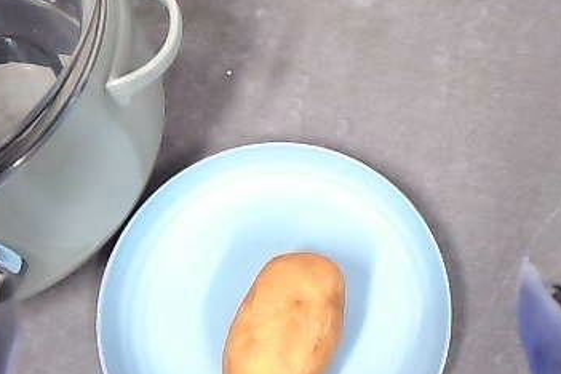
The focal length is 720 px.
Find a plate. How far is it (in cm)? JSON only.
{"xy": [389, 240], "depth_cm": 43.5}
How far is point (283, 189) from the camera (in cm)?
45.5
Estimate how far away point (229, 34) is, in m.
0.524
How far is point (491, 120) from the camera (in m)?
0.470
